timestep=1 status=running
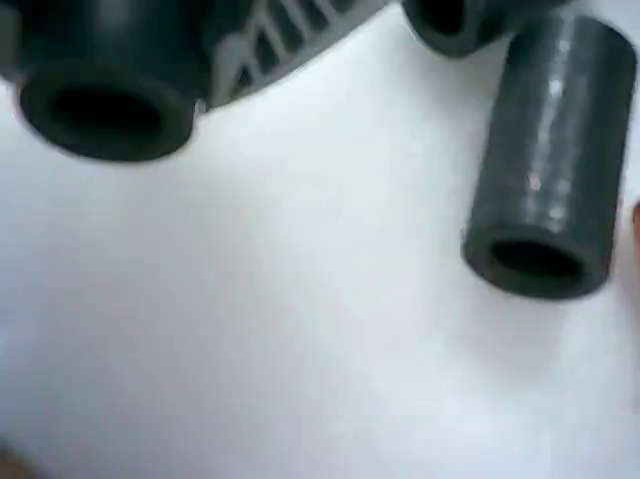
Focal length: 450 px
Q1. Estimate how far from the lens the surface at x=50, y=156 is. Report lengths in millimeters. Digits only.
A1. 141

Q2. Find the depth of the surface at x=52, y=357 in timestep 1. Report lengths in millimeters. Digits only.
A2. 165

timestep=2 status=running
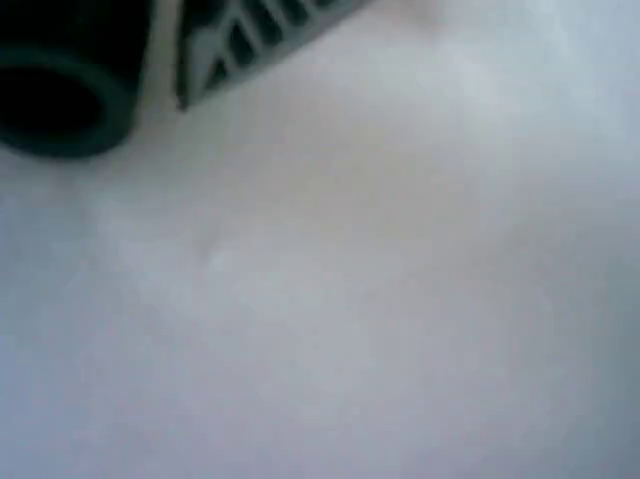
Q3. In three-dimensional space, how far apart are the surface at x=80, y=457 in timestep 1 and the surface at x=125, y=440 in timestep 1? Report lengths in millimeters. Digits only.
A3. 20

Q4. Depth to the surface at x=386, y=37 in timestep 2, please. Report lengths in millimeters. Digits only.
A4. 115

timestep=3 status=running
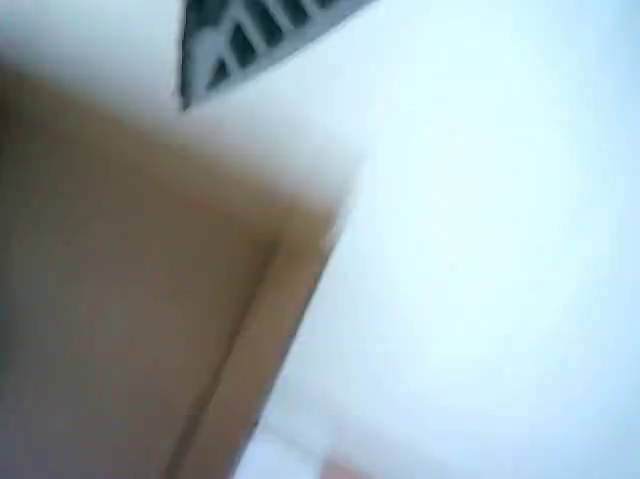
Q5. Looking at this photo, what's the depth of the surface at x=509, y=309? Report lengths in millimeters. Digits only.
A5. 233

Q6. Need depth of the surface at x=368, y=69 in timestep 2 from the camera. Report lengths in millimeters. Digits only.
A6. 119

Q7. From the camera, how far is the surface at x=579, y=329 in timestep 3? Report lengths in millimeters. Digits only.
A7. 230

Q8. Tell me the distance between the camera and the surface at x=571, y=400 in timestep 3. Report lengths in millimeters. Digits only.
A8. 223

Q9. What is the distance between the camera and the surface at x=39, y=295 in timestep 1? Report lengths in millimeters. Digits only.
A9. 157

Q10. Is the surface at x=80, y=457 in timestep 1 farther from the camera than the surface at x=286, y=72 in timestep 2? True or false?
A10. true

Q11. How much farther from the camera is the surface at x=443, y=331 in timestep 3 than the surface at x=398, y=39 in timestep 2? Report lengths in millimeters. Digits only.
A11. 119

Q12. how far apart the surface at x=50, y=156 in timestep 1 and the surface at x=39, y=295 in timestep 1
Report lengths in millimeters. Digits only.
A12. 50

